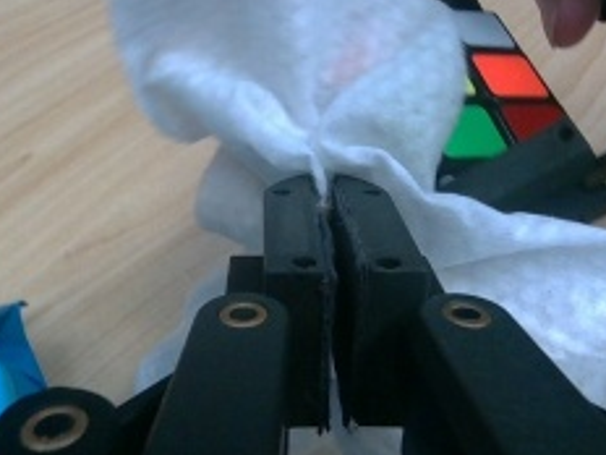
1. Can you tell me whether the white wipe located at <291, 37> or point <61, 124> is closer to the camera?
the white wipe located at <291, 37>
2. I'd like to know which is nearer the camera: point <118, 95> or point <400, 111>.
point <400, 111>
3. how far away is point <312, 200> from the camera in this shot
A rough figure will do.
9cm
